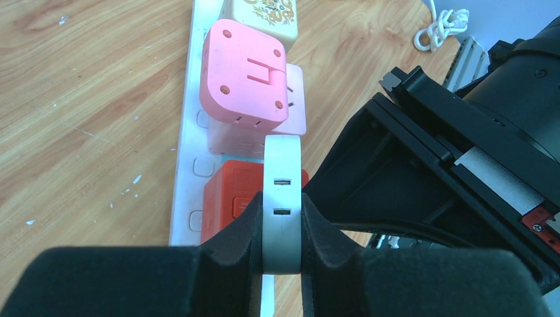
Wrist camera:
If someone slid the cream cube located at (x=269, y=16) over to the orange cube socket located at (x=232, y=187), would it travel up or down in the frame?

Down

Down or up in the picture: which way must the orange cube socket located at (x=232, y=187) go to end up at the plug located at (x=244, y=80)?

Up

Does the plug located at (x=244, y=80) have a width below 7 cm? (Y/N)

Y

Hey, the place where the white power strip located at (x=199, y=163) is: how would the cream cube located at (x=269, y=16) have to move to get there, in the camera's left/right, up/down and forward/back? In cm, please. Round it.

Left by 5 cm; down by 11 cm; forward by 0 cm

